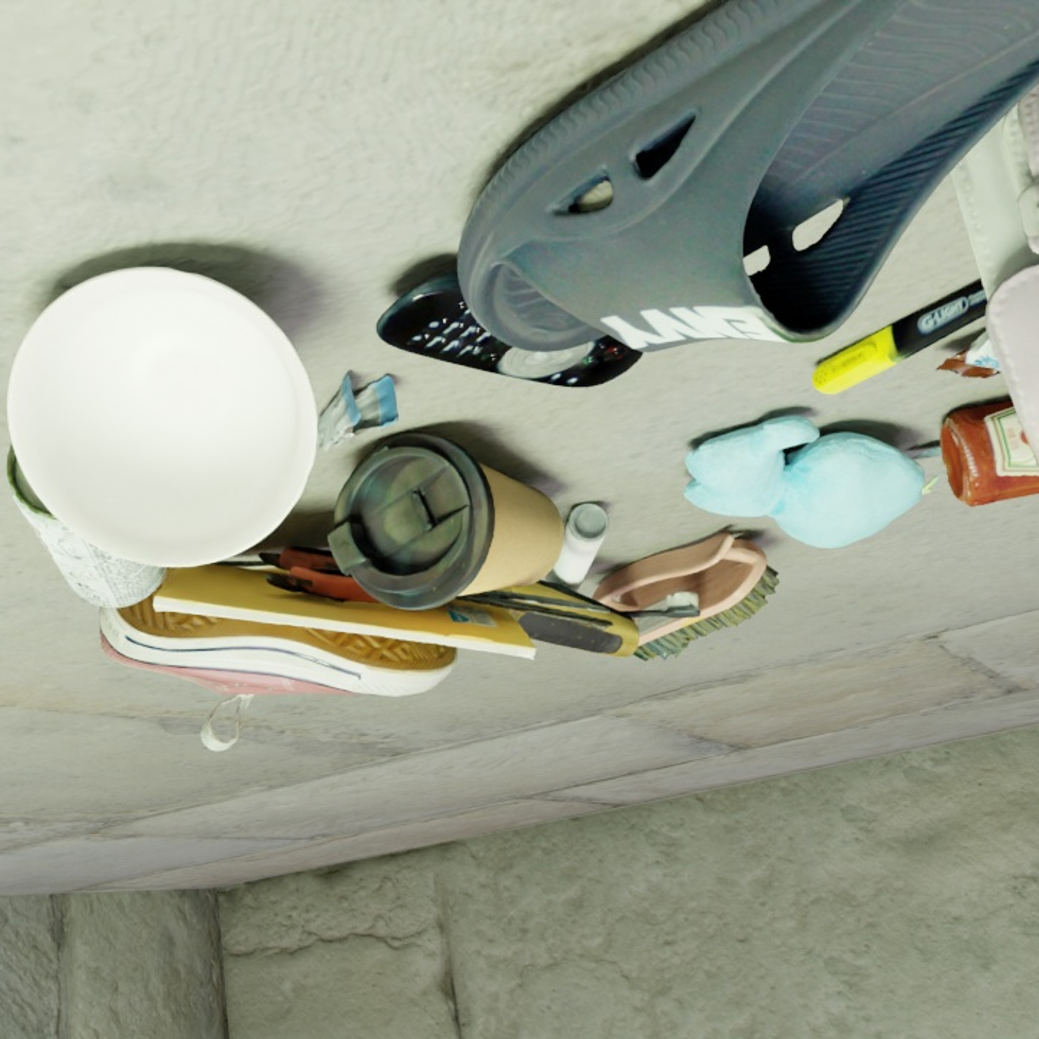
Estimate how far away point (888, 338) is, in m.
0.634
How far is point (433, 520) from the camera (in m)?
0.684
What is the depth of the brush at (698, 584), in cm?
98.5
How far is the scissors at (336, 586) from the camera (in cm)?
79.9
